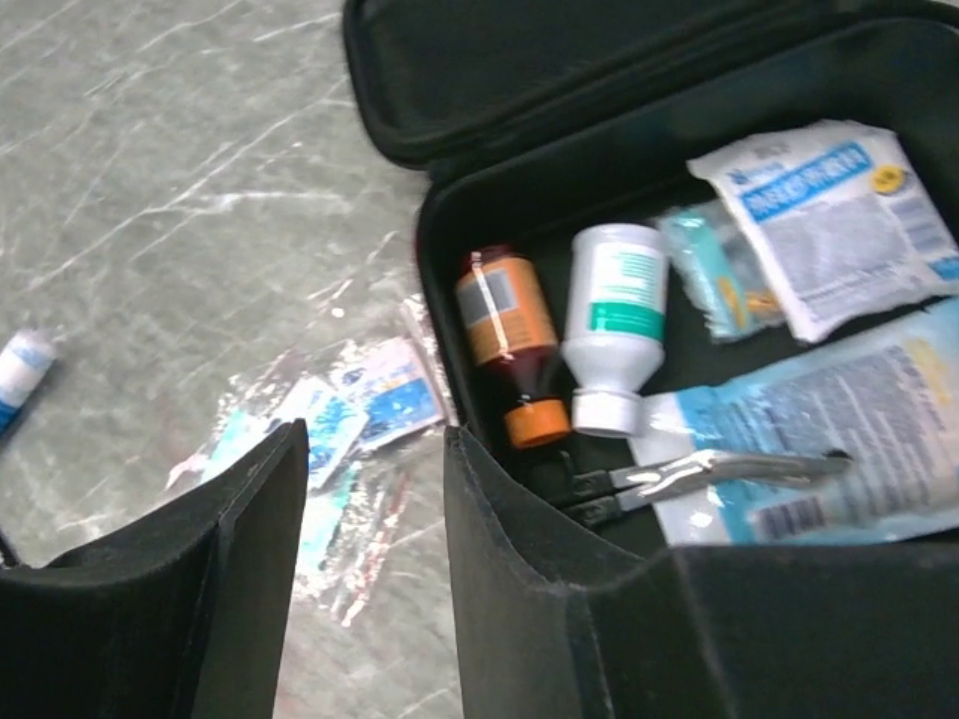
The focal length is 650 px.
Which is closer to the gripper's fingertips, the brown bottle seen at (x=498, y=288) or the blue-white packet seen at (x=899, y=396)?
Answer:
brown bottle
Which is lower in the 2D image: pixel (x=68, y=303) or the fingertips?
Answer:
the fingertips
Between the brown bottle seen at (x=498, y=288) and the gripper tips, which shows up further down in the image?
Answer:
the gripper tips
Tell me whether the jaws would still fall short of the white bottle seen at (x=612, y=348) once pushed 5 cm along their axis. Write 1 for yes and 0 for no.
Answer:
1
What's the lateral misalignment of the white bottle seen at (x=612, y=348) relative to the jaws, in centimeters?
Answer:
right: 11
